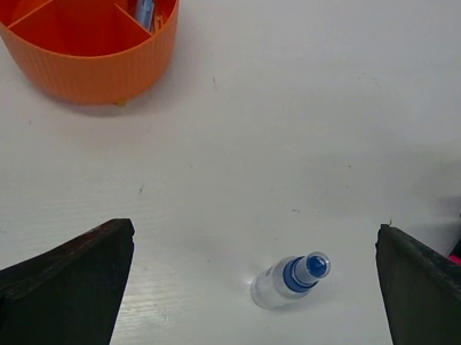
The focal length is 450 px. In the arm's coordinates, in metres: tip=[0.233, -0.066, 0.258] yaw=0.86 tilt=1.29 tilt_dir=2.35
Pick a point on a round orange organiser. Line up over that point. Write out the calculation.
Round orange organiser: at (76, 40)
Spot straight below the gripper: (189, 313)
Gap right in the picture ~ -0.114 m
Gap up in the picture ~ 0.209 m
Picture right, in the arm's axes = (cos(yaw), sin(yaw)) = (cos(0.86), sin(0.86)) = (0.652, 0.758)
Picture up, in the arm's axes = (-sin(yaw), cos(yaw)) = (-0.758, 0.652)
Move = gap right * picture right + gap up * picture up = -0.114 * (0.652, 0.758) + 0.209 * (-0.758, 0.652) = (-0.233, 0.050) m
Goal = tip + move = (0.233, -0.066) + (-0.233, 0.050) = (0.000, -0.016) m
Length of the move = sqrt((-0.233)**2 + 0.050**2) = 0.238 m
Lined up already (within 0.02 m)? 0.238 >= 0.02, so no
